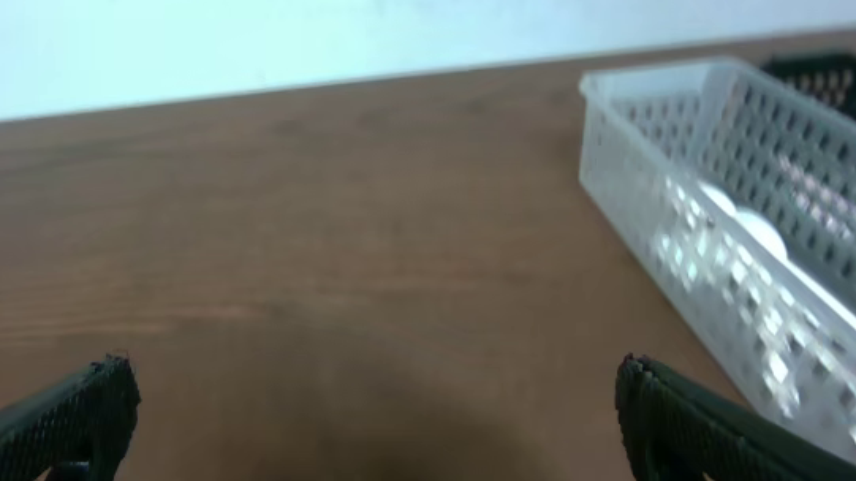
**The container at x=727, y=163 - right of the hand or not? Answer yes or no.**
yes

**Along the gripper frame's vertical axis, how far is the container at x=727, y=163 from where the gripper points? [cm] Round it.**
down by 7cm

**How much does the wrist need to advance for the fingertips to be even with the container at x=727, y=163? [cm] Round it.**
about 30cm

